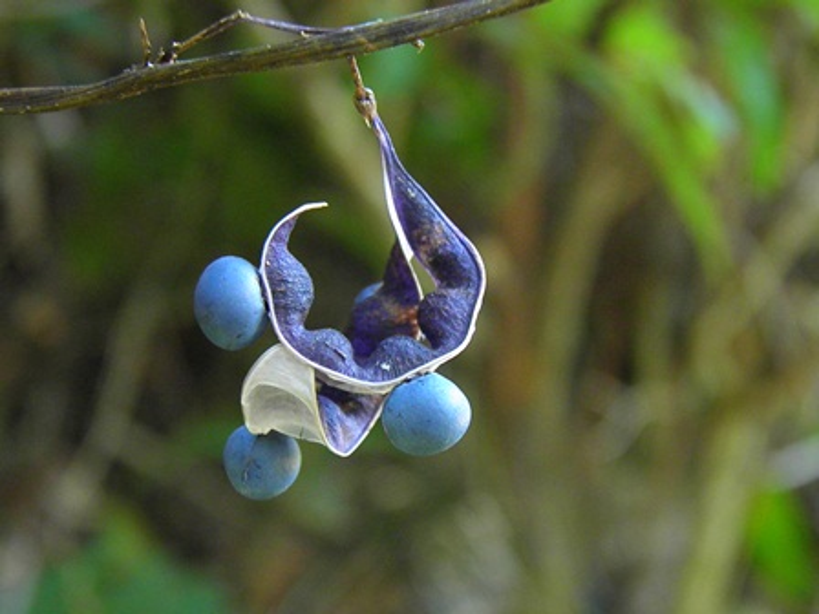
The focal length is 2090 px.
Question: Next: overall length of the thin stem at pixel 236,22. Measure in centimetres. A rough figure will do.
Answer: roughly 2cm

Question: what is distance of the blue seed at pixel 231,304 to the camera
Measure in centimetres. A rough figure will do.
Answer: roughly 23cm

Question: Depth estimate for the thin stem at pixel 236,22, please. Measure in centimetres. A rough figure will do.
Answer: roughly 23cm

